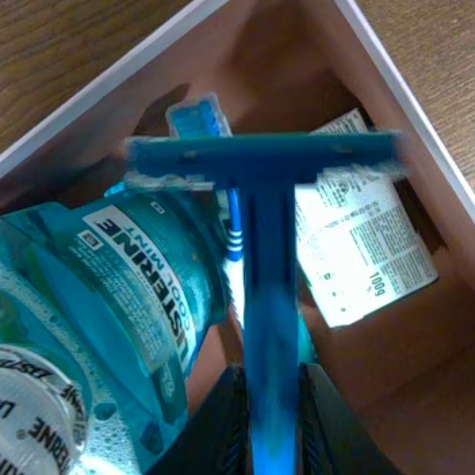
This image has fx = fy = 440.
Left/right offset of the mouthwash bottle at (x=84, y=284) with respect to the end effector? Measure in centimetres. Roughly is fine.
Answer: 4 centimetres left
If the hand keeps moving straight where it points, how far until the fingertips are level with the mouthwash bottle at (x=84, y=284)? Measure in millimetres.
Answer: 15 millimetres
